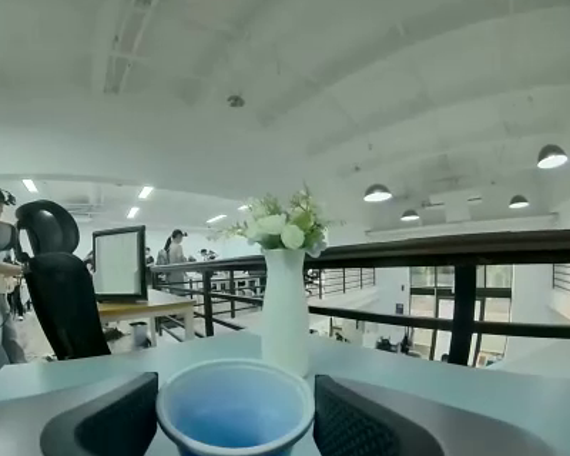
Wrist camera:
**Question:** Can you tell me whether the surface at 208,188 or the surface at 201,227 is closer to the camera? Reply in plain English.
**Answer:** Closer: the surface at 208,188

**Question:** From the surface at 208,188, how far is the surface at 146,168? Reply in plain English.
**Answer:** About 1.02 m.

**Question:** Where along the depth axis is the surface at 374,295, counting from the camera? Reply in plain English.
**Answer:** Estimated at 6.85 m.

